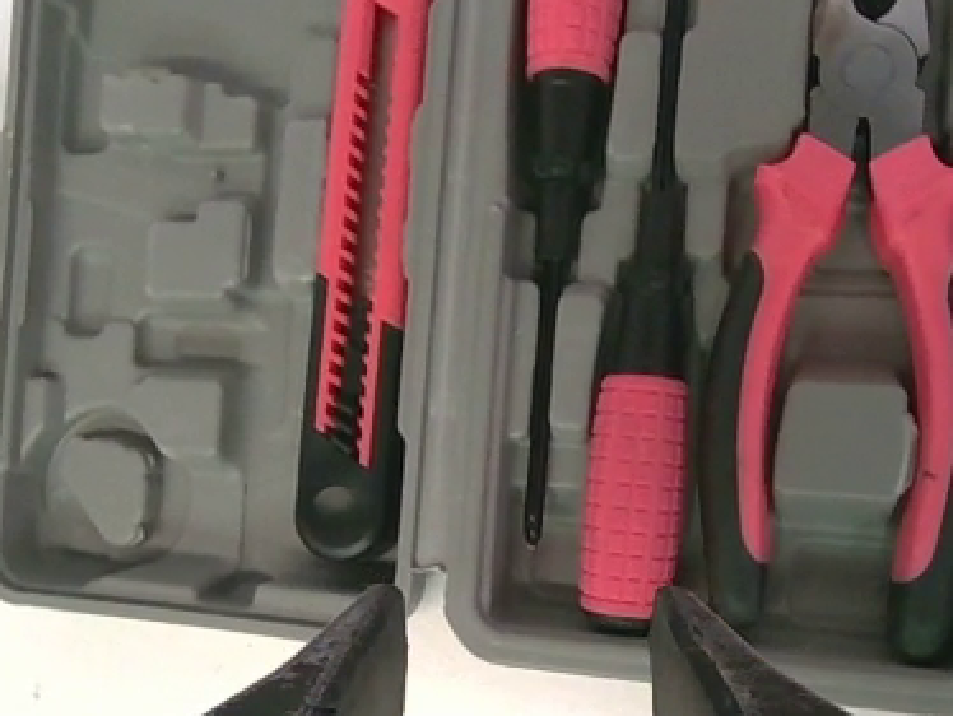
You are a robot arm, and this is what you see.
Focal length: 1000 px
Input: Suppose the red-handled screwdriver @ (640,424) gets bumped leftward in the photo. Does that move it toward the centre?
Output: Yes
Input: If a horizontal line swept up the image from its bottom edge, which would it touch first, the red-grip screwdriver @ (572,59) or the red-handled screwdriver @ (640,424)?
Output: The red-handled screwdriver
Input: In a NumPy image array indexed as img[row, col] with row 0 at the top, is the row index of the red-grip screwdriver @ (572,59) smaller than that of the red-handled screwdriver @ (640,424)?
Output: Yes
